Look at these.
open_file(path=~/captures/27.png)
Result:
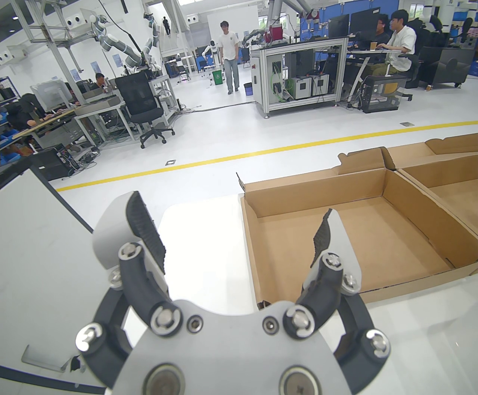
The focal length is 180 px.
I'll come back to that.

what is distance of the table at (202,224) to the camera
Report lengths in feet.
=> About 1.4 feet.
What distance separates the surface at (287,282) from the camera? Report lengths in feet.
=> About 0.9 feet.
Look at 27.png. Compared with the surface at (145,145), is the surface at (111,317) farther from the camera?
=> No.
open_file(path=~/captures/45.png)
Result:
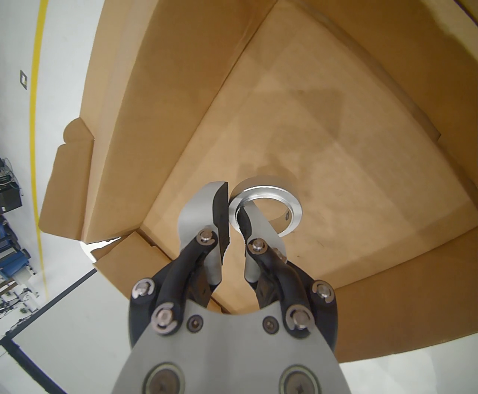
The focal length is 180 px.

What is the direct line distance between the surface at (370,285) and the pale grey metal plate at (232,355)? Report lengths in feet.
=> About 0.5 feet.
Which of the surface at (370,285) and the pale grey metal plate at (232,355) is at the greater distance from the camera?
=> The surface at (370,285).
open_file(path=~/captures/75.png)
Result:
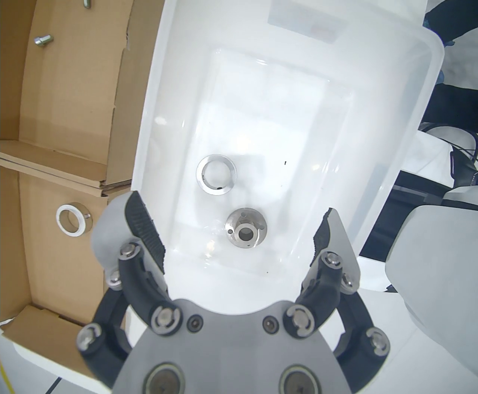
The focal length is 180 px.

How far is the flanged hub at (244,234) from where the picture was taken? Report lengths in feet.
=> About 0.8 feet.
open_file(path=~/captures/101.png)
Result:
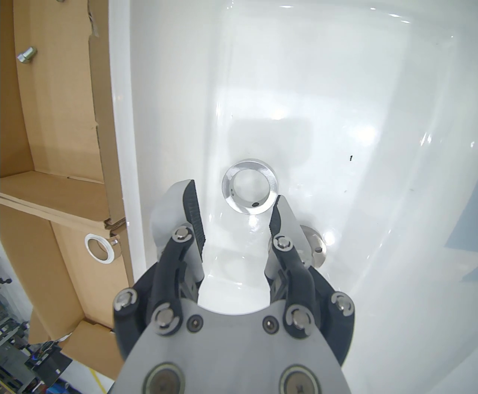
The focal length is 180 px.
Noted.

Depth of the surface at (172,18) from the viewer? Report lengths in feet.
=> About 0.4 feet.
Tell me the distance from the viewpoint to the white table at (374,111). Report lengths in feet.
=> About 0.4 feet.
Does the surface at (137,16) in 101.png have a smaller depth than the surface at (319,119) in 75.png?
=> Yes.
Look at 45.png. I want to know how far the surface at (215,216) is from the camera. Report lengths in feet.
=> About 0.3 feet.
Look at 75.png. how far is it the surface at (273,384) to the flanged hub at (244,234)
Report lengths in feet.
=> About 0.6 feet.
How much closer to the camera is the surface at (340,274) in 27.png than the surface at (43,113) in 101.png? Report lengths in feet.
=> 0.4 feet.
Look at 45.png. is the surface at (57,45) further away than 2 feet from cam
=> Yes.
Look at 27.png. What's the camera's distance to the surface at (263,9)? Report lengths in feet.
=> About 14.0 feet.
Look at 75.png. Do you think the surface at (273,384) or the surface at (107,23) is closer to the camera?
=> The surface at (273,384).
